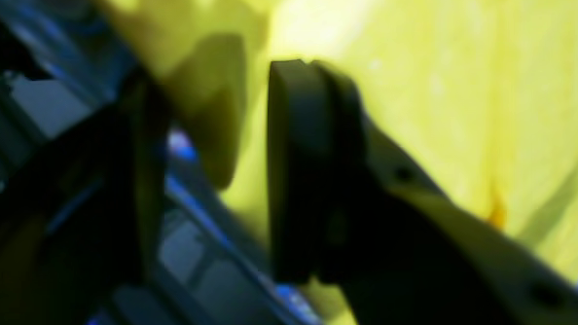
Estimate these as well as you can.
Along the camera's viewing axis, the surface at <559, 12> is 27.5 cm out.
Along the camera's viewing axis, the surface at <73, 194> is 8.1 cm out.
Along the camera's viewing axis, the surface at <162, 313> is 34.1 cm out.
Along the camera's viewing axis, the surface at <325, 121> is 9.5 cm out.
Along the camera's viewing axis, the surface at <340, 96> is 9.9 cm out.
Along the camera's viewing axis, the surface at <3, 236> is 6.9 cm out.
